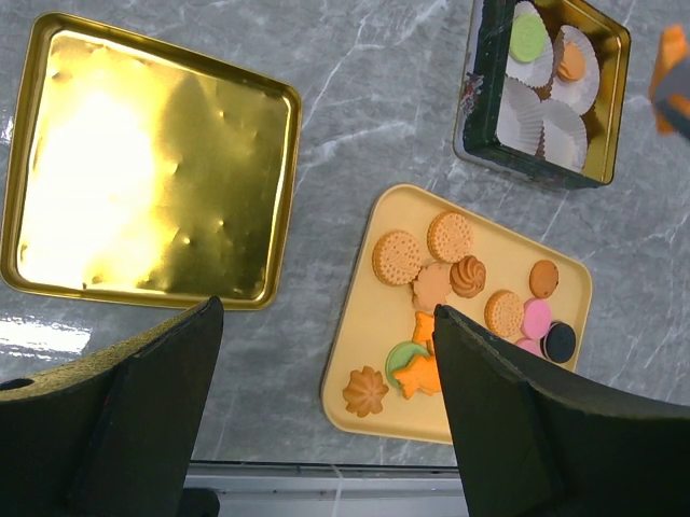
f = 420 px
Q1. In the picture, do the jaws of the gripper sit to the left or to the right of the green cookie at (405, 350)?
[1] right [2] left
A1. 2

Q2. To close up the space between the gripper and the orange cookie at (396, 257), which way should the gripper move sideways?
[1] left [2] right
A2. 2

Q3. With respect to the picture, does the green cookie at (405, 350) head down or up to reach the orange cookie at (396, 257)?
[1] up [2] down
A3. 1

